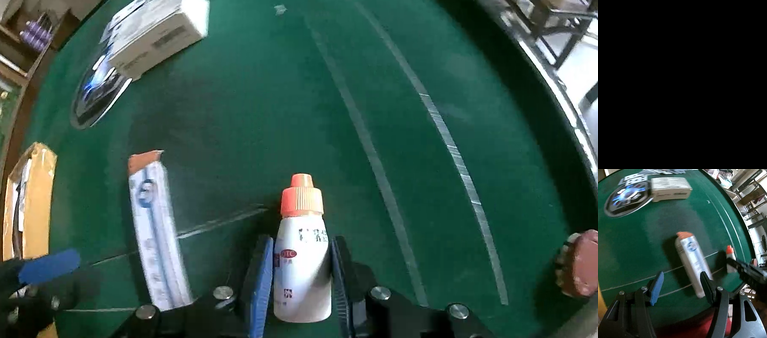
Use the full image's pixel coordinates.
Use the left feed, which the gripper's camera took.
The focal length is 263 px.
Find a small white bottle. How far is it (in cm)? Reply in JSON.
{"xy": [301, 269], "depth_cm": 10.6}
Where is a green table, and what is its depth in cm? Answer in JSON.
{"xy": [304, 90], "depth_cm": 16.7}
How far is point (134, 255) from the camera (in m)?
0.17
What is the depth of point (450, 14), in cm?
15.5
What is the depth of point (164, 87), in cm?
21.2
